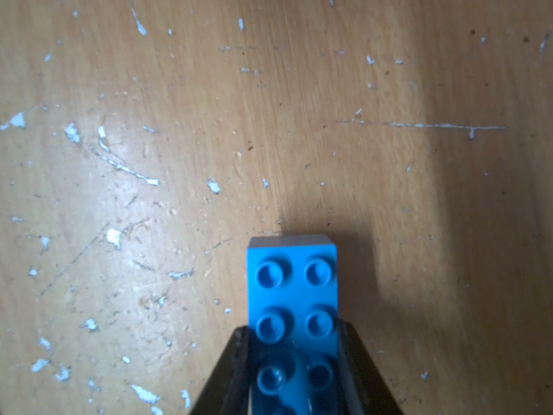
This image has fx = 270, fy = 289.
Need the left-right offset of the light-blue oblong brick at x=292, y=283 wrt the fingertips. (Unit: centimeters) Number only. Use signs: + is right.
0.2
Checking: how far is the light-blue oblong brick at x=292, y=283 from my camera right now in centimeters? Number only.
8.6
